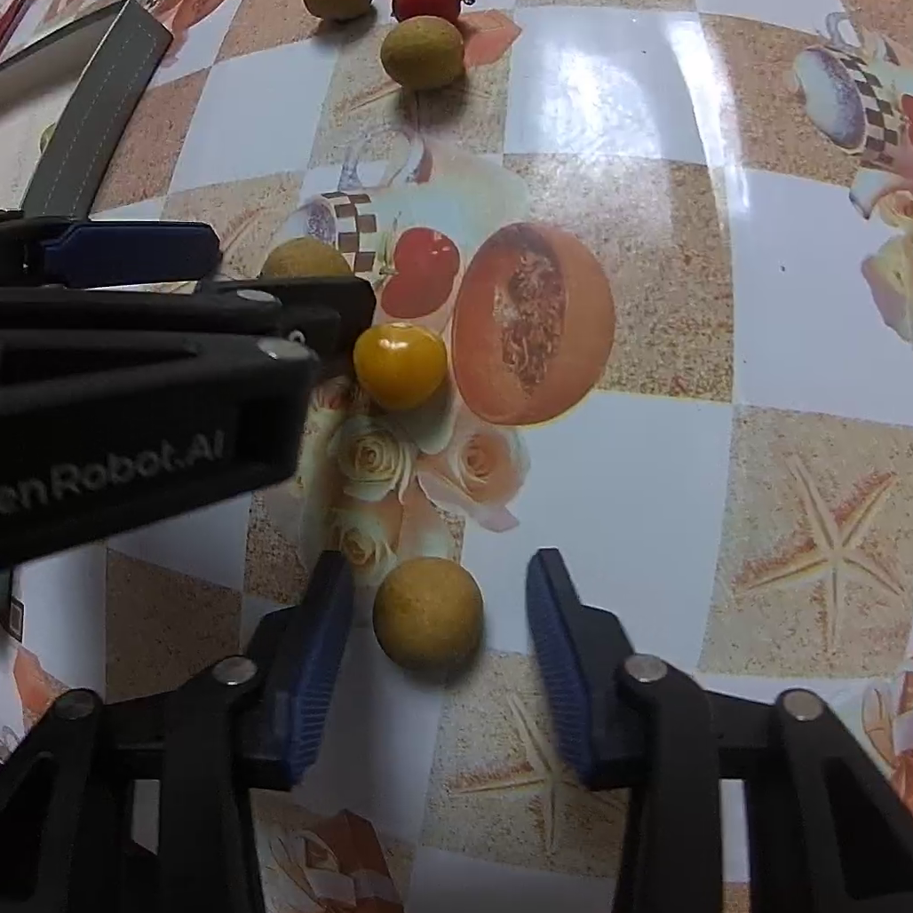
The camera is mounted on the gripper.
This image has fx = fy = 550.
From this photo, how wide is the tan fruit @ (428, 615)?
Options: 1.1 cm | 2.4 cm
Answer: 2.4 cm
Not the length, the width: how wide is the small yellow tomato @ (398, 358)?
Options: 4.7 cm | 10.1 cm | 2.2 cm | 1.0 cm
Answer: 2.2 cm
What distance is the tan fruit @ (428, 615) from the camera at?
Options: 23.0 cm | 11.2 cm | 46.9 cm | 5.5 cm
Answer: 11.2 cm
what depth is the small yellow tomato @ (398, 358) at
Options: 19.5 cm | 12.4 cm
Answer: 12.4 cm
